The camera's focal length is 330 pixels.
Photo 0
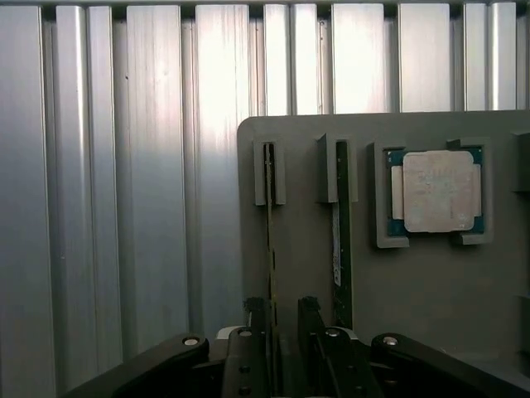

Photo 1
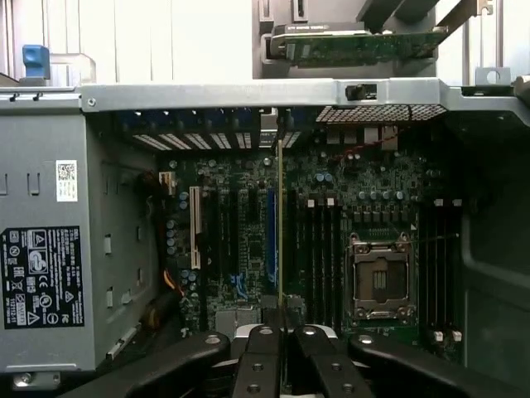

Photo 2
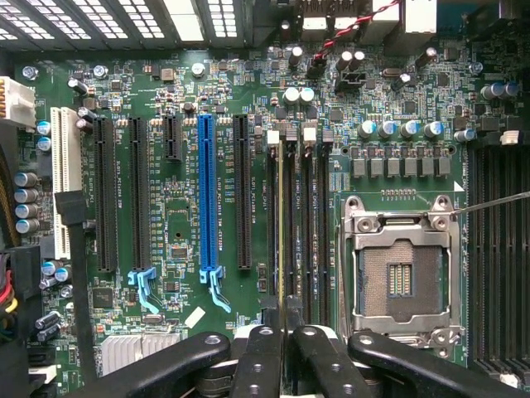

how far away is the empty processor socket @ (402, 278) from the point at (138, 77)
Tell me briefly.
roughly 20.3 cm
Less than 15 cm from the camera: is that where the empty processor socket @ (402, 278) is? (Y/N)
N.
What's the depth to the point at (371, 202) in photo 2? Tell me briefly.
About 20.1 cm from the camera.
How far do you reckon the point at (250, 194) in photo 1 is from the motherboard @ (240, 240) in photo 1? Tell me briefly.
Looks like 5.1 cm.
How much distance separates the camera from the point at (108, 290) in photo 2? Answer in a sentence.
I'd estimate 19.8 cm.
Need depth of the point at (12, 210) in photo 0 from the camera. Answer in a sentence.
The camera is 18.8 cm from the point at (12, 210) in photo 0.
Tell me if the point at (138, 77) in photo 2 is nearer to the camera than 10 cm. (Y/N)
N.
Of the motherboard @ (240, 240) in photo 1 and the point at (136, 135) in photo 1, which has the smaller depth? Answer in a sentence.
The point at (136, 135) in photo 1 is closer.
